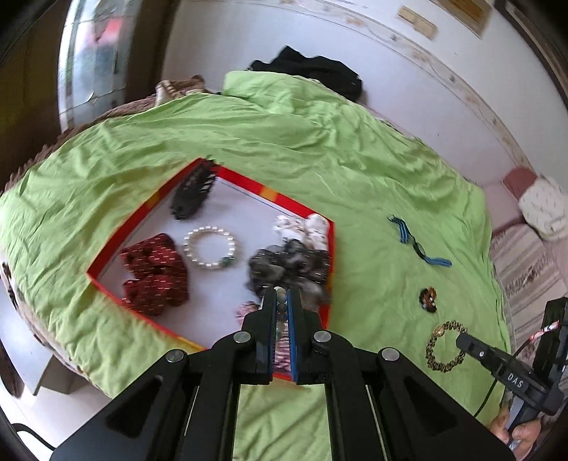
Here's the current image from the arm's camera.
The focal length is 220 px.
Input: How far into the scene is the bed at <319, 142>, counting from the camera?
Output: Approximately 58.3 centimeters.
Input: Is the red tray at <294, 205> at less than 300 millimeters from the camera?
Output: No.
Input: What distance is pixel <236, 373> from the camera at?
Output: Somewhere near 6.6 centimeters.
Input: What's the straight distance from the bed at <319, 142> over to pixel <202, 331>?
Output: That's roughly 56.7 centimeters.
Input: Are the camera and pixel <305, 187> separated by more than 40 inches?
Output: No.
